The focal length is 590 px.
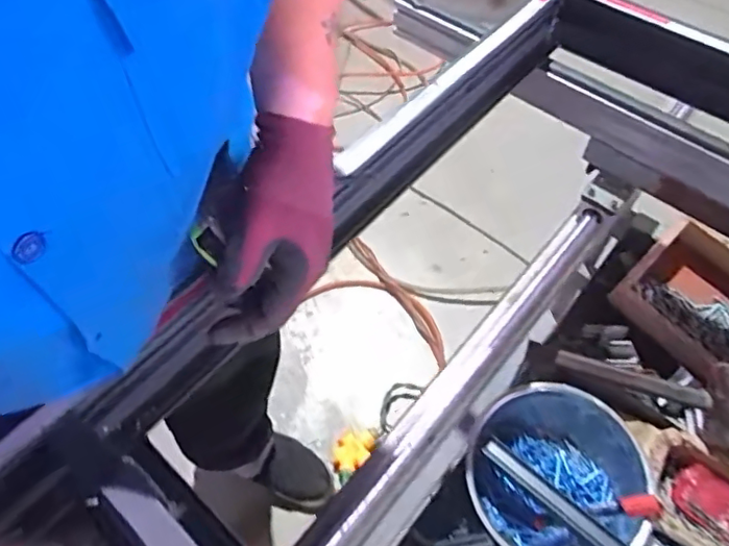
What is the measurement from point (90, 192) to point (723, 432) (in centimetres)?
78.8

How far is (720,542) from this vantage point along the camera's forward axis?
29.47 inches

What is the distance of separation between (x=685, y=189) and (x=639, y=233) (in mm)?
238

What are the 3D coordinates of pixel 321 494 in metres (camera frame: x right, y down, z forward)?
(-0.093, 0.466, 1.322)

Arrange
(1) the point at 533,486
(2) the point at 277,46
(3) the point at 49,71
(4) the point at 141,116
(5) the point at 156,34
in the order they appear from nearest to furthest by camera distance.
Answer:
(3) the point at 49,71, (5) the point at 156,34, (4) the point at 141,116, (2) the point at 277,46, (1) the point at 533,486

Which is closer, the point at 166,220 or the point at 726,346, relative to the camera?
the point at 166,220

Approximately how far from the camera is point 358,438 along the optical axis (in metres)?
1.372

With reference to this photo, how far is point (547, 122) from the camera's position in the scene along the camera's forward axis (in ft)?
5.331

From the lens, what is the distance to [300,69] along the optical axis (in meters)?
0.393

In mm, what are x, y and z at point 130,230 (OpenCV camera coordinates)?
(-123, -23, 309)

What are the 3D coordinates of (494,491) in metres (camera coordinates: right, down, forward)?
(0.162, 0.268, 0.774)

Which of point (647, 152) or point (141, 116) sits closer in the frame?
point (141, 116)

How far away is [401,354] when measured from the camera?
155.3cm

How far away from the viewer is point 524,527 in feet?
2.496

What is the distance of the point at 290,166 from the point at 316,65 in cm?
7.5

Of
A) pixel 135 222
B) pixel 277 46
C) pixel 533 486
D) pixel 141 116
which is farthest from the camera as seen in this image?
pixel 533 486

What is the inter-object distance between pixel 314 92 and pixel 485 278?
4.395ft

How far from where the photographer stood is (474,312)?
1.563 meters

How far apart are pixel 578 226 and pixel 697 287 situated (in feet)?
0.843

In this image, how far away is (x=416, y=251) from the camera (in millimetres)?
1776

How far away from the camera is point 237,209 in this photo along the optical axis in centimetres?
40.0

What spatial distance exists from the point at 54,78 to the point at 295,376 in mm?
1325

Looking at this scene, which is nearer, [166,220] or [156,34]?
[156,34]
